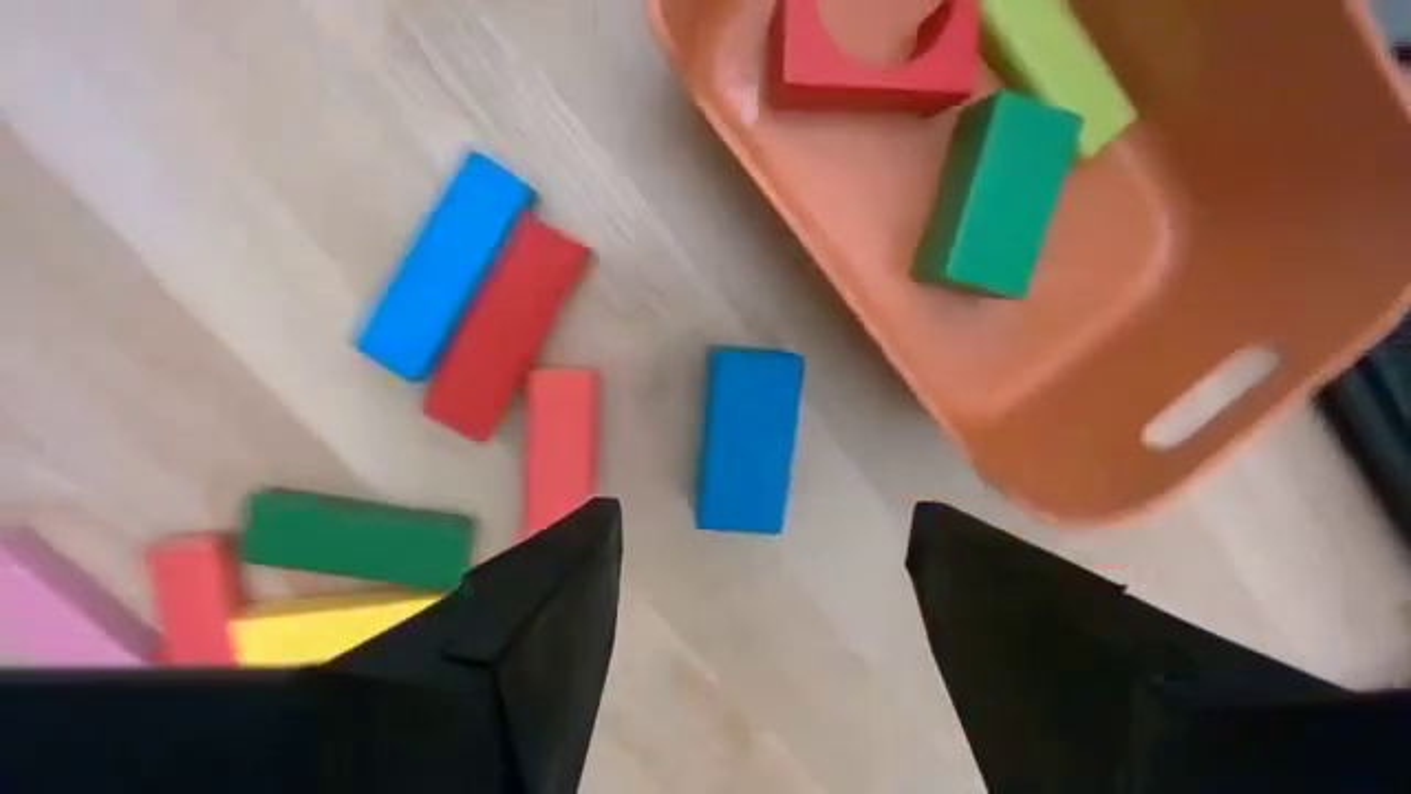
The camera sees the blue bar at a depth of twenty-four centimetres.
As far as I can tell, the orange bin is twenty-six centimetres from the camera.
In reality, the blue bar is three centimetres wide.
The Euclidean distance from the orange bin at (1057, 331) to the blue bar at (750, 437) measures thirteen centimetres.
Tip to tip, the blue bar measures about six centimetres.
